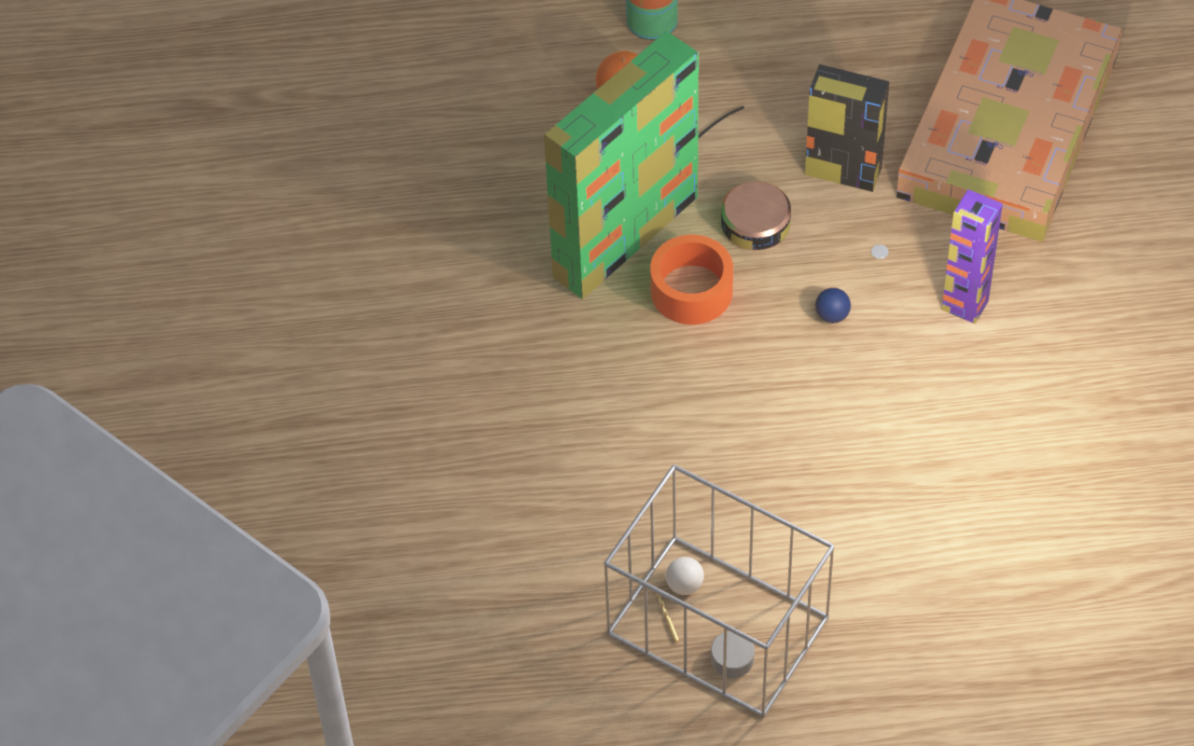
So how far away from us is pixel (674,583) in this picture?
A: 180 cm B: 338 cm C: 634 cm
B
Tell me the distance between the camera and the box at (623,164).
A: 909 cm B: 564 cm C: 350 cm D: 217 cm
C
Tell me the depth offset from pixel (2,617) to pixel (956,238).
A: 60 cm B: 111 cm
A
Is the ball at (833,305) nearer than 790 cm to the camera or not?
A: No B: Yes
B
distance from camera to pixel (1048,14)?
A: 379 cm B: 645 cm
A
